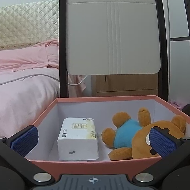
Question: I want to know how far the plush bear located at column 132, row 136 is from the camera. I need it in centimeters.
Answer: About 38cm

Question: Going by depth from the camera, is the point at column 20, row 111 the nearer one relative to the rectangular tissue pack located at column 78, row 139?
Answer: Yes

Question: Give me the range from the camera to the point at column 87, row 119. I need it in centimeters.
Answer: About 48cm

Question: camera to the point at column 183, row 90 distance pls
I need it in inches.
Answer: About 48in

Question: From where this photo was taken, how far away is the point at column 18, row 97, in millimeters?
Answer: About 332mm

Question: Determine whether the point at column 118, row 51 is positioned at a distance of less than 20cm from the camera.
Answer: No

